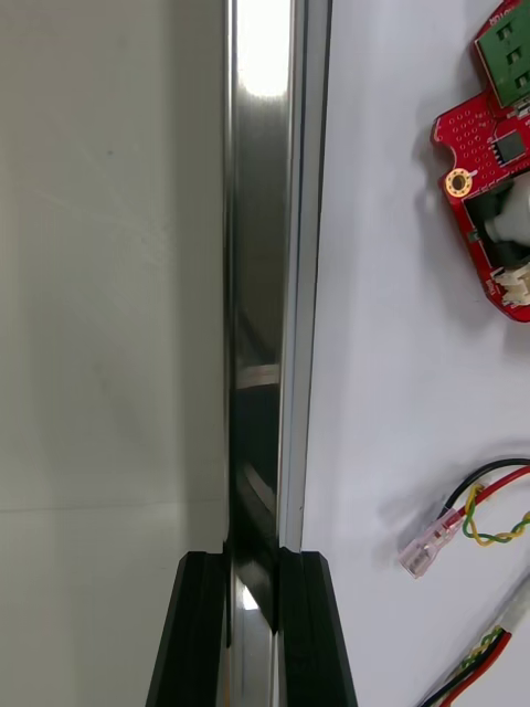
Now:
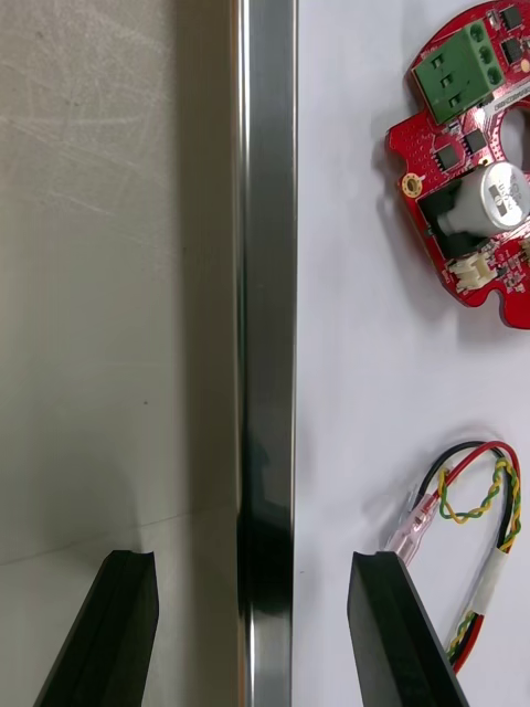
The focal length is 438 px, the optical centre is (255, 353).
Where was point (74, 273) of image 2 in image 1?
out of view
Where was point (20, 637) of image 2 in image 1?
out of view
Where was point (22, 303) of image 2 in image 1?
out of view
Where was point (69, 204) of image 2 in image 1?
out of view
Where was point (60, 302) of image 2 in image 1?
out of view
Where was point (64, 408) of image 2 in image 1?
out of view
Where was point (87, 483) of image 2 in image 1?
out of view
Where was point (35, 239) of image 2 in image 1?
out of view
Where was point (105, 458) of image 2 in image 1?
out of view
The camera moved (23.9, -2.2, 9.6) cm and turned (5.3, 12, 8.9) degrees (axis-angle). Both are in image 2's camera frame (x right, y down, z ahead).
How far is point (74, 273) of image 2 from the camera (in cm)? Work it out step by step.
In image 1: out of view, so can't triangulate
Estimated depth ≈ 9.3 cm
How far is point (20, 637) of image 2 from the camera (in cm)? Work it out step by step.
In image 1: out of view, so can't triangulate
Estimated depth ≈ 10.0 cm
